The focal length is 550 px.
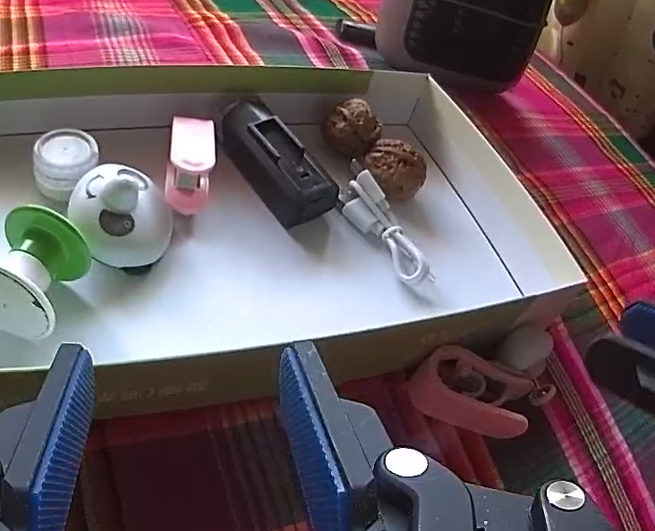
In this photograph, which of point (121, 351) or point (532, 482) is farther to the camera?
point (532, 482)

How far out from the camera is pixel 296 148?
0.767ft

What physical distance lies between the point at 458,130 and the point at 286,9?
19.5 centimetres

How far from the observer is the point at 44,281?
0.156m

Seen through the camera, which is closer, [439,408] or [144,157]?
[439,408]

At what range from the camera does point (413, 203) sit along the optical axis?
0.268 m

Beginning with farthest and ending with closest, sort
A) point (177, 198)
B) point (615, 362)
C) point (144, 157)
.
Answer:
point (144, 157) → point (177, 198) → point (615, 362)

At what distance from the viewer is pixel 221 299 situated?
0.648ft

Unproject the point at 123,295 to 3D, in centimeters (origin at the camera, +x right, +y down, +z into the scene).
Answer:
(-7.1, 1.1, 18.4)

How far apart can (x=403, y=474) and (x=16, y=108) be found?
0.217 meters

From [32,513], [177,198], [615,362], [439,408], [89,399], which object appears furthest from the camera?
[177,198]

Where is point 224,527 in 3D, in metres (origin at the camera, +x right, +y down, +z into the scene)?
(-0.026, 0.078, 0.148)

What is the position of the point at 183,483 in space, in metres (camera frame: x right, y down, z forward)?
(-0.040, 0.066, 0.152)

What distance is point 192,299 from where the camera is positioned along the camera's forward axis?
0.632ft

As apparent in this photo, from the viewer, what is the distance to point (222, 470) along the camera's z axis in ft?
0.521

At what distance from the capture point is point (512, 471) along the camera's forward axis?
7.51 inches

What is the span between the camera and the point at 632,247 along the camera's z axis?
1.037 feet

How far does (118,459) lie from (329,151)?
0.181m

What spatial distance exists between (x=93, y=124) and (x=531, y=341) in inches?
8.25

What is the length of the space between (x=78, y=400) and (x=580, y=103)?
0.478 metres

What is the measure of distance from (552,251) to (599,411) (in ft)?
0.246

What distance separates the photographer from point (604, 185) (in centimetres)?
35.5

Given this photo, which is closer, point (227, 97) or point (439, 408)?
point (439, 408)
